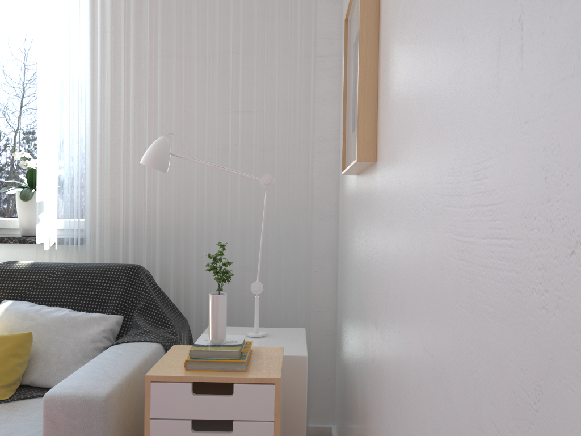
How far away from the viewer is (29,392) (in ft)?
5.39

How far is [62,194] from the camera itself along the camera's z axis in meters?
2.31

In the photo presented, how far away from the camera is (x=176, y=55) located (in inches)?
91.0

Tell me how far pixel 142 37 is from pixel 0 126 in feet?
3.24

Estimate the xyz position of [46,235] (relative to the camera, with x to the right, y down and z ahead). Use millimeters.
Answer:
(-1120, 39, 2313)

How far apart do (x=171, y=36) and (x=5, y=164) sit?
1156 mm

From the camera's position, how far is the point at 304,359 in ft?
5.42

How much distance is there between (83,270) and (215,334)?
3.07 feet

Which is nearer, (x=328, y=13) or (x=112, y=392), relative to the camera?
(x=112, y=392)

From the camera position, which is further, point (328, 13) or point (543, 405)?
point (328, 13)

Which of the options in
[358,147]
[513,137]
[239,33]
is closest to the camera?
[513,137]

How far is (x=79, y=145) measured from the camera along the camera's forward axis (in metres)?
2.30

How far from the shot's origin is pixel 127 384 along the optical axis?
1426mm

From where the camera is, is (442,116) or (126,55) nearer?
(442,116)

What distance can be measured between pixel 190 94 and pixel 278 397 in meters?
1.50

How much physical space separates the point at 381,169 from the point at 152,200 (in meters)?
1.40

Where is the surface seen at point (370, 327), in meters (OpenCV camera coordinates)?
(0.21, 0.26, 1.31)

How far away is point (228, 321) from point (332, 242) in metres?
0.61

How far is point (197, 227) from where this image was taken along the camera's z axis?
92.0 inches

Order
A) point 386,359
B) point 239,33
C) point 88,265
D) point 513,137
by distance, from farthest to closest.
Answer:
point 239,33, point 88,265, point 386,359, point 513,137

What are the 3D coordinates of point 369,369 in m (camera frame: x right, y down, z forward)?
(0.21, 0.38, 1.33)

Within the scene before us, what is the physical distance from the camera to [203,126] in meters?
2.29

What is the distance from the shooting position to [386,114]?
1.13 m
